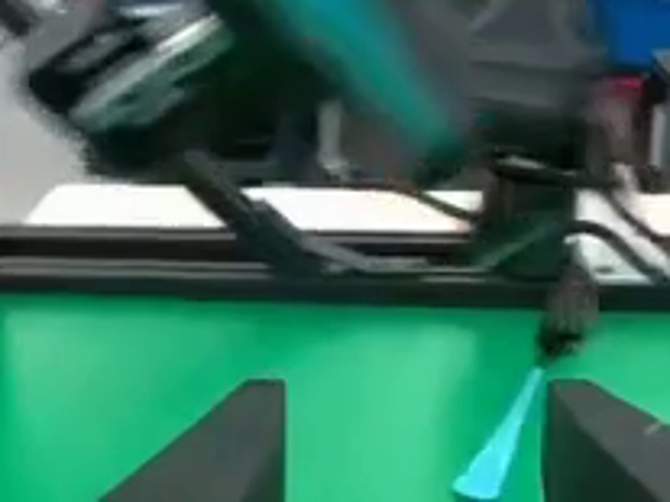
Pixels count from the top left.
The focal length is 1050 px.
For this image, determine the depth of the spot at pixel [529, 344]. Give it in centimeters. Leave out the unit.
59.6
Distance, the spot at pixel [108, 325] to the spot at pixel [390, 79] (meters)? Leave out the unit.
0.421
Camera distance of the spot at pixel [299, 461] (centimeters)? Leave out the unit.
50.1
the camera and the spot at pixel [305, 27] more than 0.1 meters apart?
Yes
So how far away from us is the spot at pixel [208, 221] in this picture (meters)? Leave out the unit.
0.725
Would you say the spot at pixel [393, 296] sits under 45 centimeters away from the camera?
No
